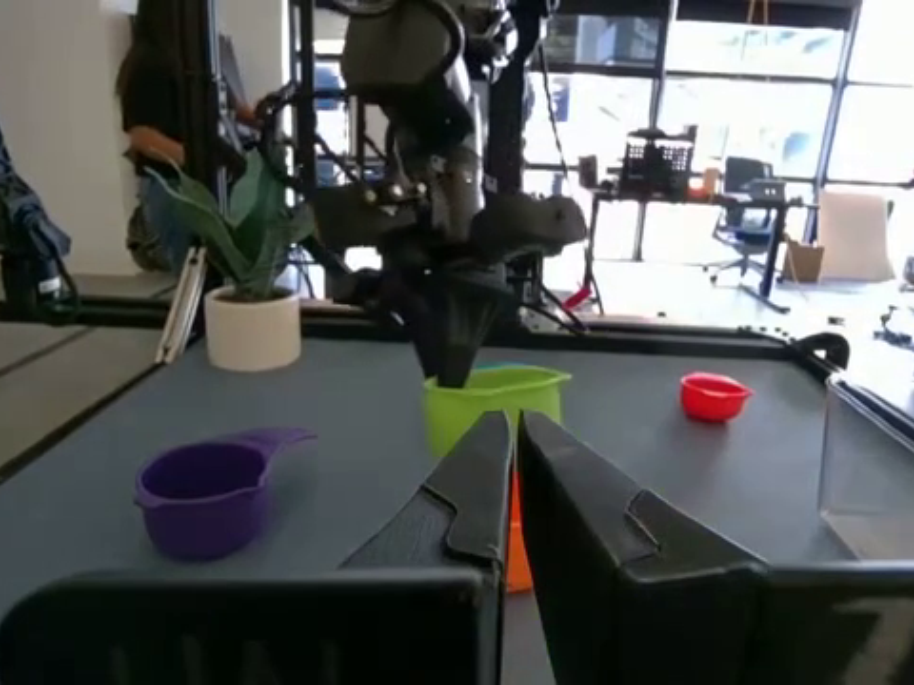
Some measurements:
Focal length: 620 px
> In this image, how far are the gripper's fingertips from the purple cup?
293 millimetres.
